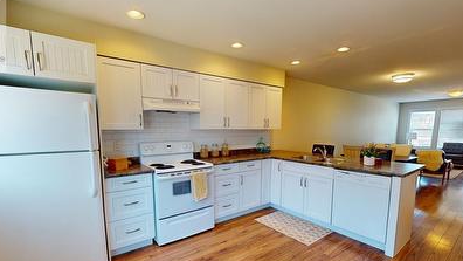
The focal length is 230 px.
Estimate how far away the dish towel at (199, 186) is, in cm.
282.4
